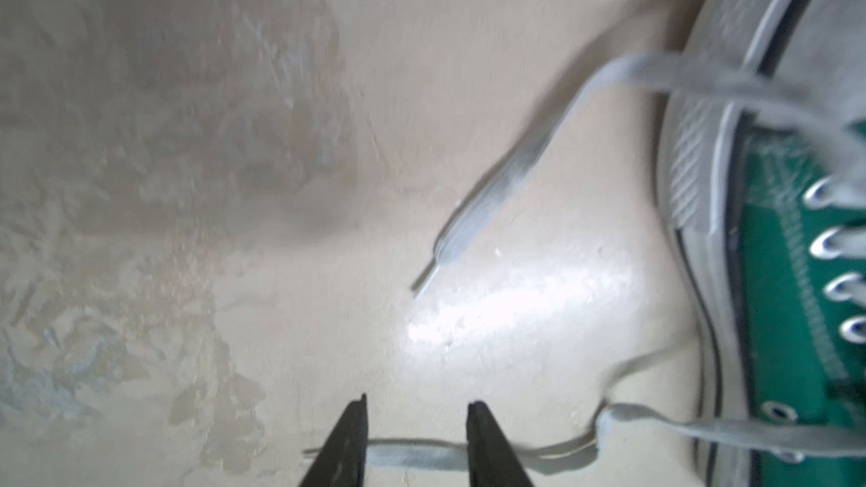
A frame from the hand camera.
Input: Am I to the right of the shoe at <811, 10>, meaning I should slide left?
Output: No
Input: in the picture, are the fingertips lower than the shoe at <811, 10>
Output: Yes
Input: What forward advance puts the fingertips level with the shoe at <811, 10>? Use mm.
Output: 36 mm
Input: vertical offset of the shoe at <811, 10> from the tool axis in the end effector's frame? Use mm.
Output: 95 mm up
